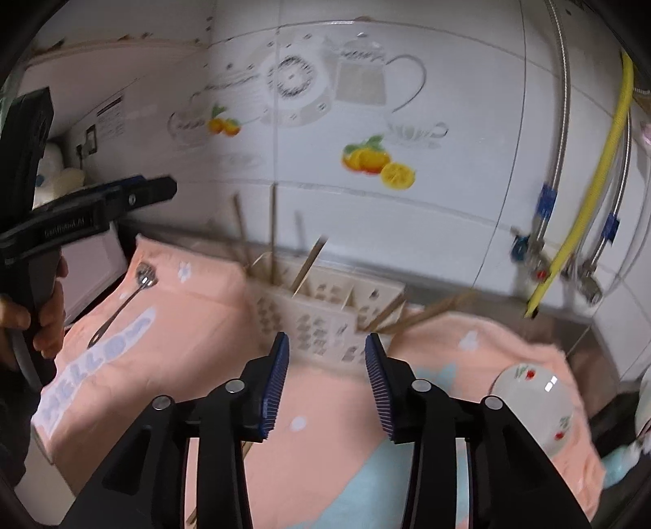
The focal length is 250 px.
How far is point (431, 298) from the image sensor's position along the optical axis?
1.176 ft

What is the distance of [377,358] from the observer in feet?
0.336

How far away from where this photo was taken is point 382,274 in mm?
371

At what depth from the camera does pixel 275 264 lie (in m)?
0.339

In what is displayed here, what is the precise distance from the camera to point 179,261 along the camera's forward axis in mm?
470

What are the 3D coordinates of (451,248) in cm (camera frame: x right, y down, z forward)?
(18.4, -4.1, 33.0)

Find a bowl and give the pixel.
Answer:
[537, 399]

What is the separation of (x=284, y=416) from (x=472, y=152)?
42.1cm

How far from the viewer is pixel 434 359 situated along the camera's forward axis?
1.222ft

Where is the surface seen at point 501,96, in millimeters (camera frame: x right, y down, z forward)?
(218, -222, 187)

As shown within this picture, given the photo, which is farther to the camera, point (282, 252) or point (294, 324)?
point (282, 252)

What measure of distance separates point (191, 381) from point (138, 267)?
0.340 m

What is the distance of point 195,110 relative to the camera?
31.0 centimetres

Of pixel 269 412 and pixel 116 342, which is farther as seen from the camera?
pixel 116 342

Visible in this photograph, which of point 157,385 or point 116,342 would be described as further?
point 116,342

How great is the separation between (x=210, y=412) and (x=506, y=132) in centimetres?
37.6

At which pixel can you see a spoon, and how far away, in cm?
(130, 297), 44.4 cm

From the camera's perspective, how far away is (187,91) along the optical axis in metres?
0.290

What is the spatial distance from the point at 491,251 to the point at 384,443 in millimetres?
307
